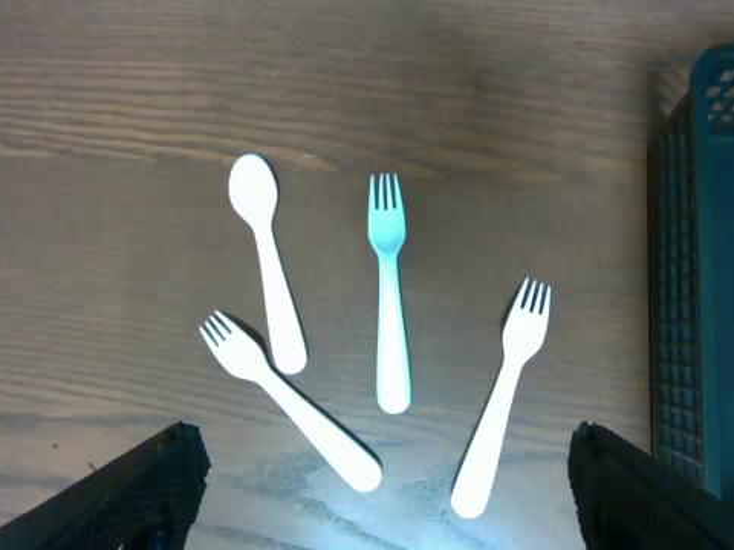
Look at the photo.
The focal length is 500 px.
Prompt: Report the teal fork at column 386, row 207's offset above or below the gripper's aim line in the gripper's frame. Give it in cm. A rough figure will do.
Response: down: 4

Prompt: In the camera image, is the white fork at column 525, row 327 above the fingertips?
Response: yes

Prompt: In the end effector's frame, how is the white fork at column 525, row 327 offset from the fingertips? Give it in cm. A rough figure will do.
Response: right: 9 / down: 10 / forward: 21

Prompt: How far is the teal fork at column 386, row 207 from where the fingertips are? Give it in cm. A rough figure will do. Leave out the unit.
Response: 26

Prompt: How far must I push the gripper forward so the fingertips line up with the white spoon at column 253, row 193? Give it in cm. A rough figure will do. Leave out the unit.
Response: 27

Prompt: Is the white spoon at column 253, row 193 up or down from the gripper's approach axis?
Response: down

